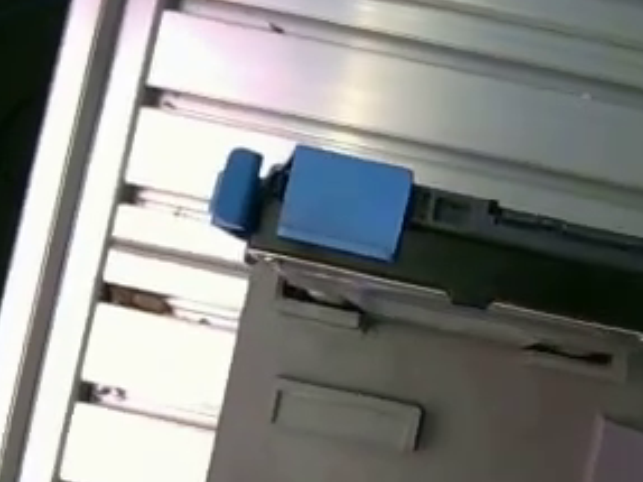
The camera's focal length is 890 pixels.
[request] Which is further into the scene, point 603,61 or point 5,97?
[reply] That would be point 5,97.
[request] Relative to the camera, is point 301,178 farther off than point 626,23? Reply YES or NO.
[reply] NO
[request] Find the depth of point 570,160. I need it in inches.
[reply] Approximately 13.7 in.
